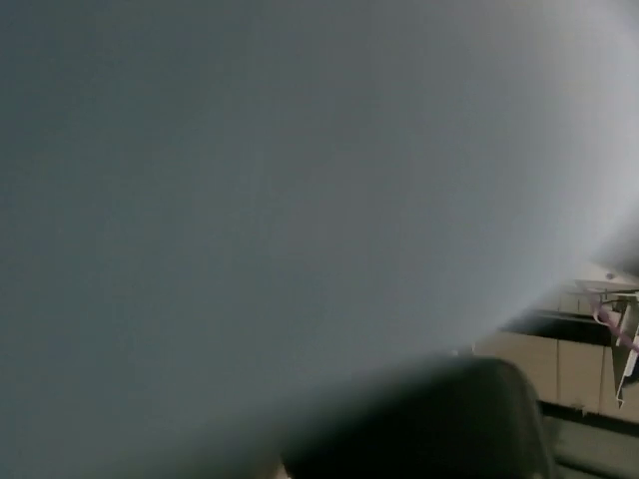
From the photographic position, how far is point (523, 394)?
32 millimetres

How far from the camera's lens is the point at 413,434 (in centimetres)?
3.0

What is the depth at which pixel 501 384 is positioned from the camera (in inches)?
1.28

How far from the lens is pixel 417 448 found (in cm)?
3.0

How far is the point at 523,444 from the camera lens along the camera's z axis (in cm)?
3.0
